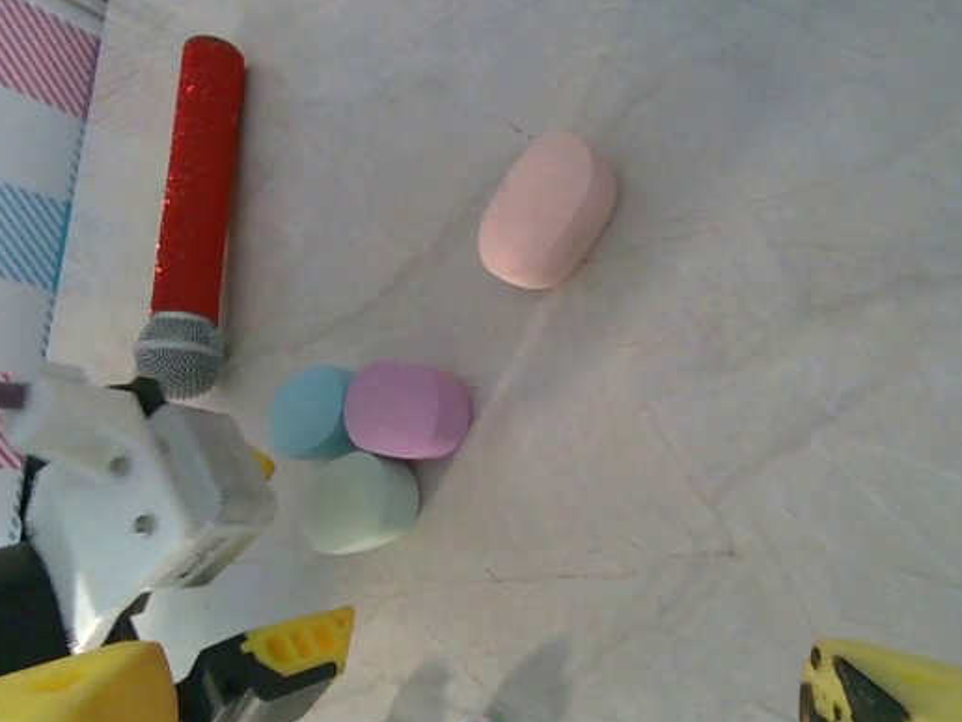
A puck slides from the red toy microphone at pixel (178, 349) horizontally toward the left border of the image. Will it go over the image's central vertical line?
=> no
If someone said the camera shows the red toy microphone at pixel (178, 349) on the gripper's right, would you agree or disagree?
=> disagree
